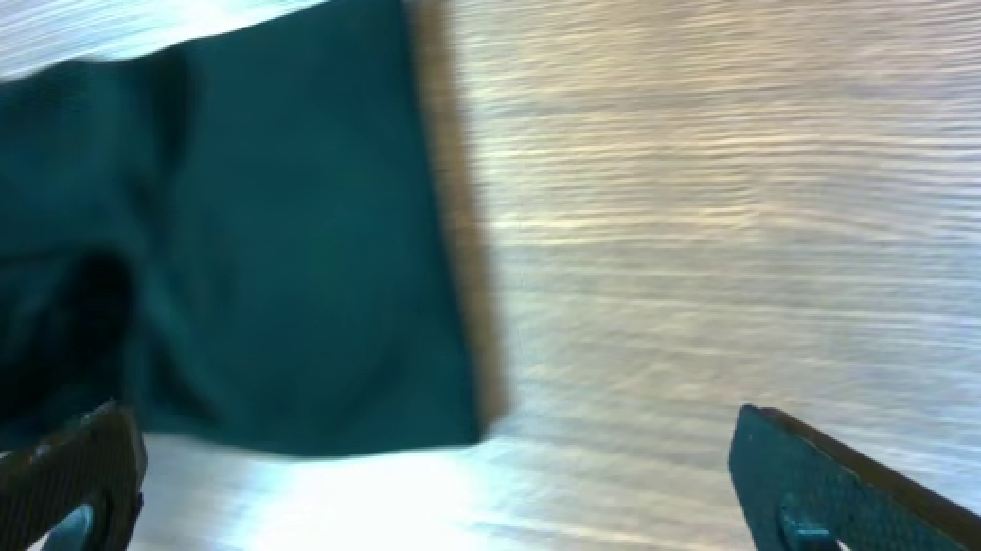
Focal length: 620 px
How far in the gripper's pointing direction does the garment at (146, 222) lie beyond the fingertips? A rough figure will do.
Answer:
20 centimeters from the fingertips.
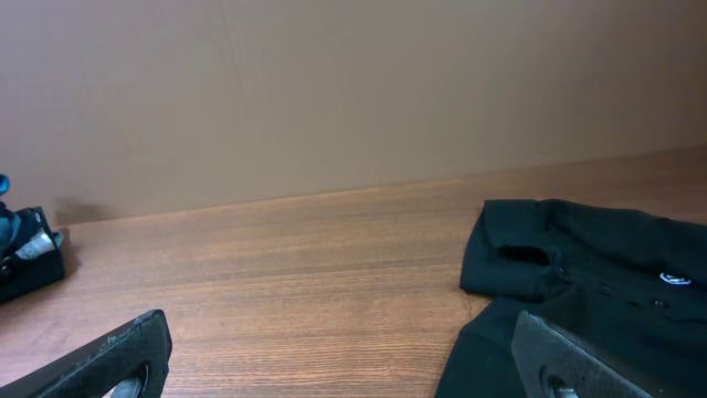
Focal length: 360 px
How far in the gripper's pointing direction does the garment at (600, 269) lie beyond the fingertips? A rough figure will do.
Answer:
22 centimeters from the fingertips.
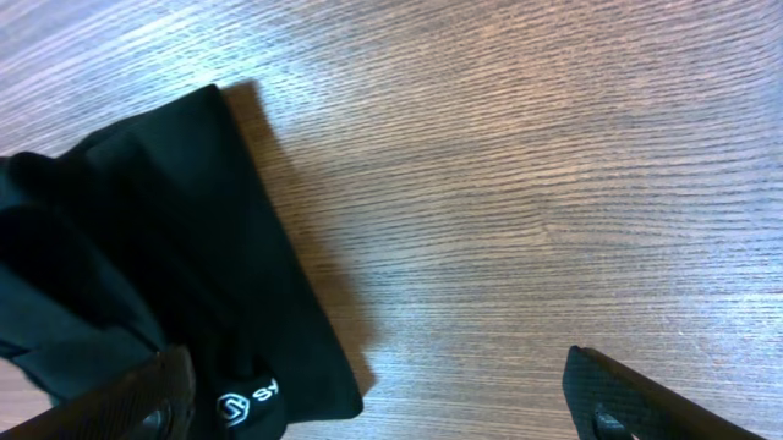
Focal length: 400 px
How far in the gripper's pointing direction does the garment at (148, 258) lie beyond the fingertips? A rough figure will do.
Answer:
9 centimeters from the fingertips.
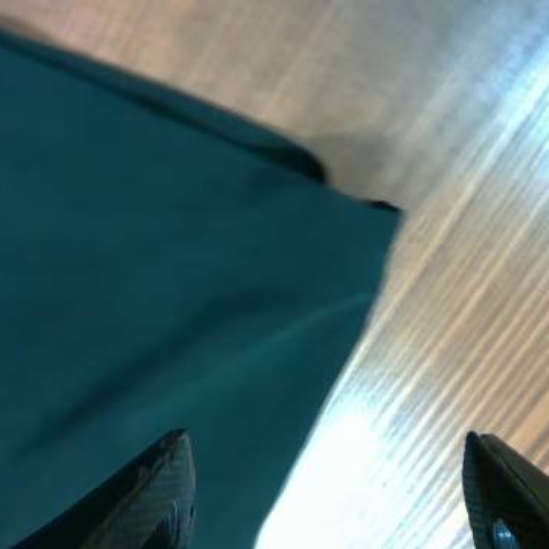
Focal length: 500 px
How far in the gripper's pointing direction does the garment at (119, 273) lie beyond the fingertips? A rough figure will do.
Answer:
10 centimeters from the fingertips.
